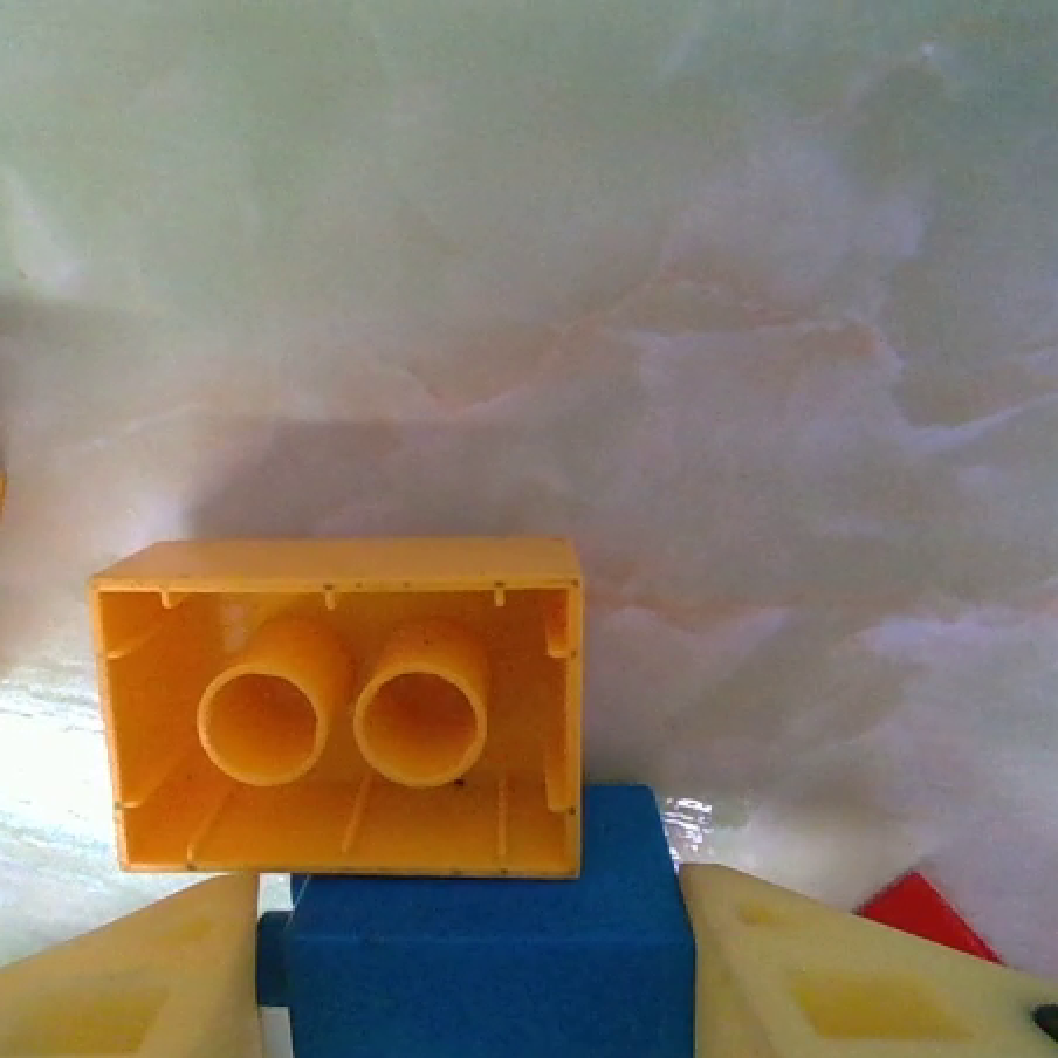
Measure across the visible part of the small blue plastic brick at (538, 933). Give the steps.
Actual size: about 3.9 cm
Edges: (260, 933), (689, 933)
Size in the image = 689 - 260 = 429 px
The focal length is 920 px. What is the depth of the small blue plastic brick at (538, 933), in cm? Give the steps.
Distance = focal length * actual size / size in the image = 920 * 3.9 / 429 = 8.4 cm
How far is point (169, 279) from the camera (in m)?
0.104
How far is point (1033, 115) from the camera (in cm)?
9.4
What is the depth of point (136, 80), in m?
0.099
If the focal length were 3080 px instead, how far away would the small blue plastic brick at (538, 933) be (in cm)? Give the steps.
Distance = focal length * actual size / size in the image = 3080 * 3.9 / 429 = 28.0 cm
